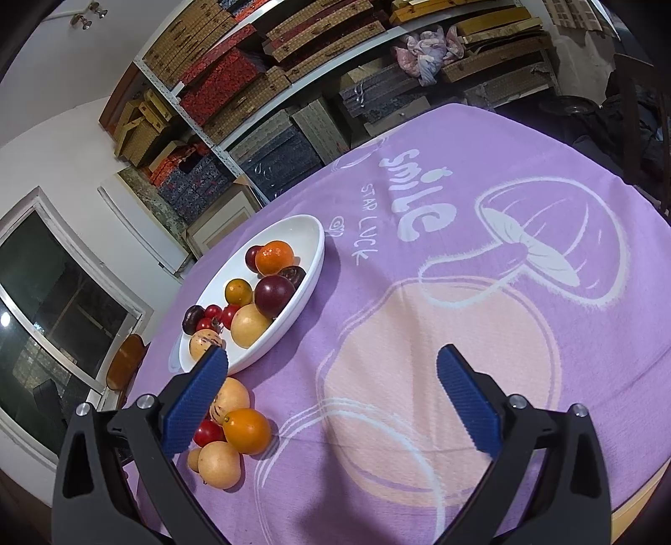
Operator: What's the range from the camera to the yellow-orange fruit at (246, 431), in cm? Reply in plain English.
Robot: The camera is 15.4 cm from the yellow-orange fruit at (246, 431).
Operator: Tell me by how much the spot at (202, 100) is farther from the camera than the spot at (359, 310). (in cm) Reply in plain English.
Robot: The spot at (202, 100) sits 71.9 cm further back.
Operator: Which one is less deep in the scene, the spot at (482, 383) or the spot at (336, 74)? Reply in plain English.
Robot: The spot at (482, 383) is closer to the camera.
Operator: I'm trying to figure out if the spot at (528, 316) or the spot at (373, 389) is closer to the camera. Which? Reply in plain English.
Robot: Looks like the spot at (528, 316).
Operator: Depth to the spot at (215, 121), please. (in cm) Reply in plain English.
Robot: 108.8 cm from the camera.
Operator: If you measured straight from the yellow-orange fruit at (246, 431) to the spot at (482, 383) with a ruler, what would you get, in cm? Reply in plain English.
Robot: The distance is about 15.8 cm.
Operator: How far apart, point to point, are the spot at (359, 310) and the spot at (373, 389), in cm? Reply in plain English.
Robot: About 7.4 cm.
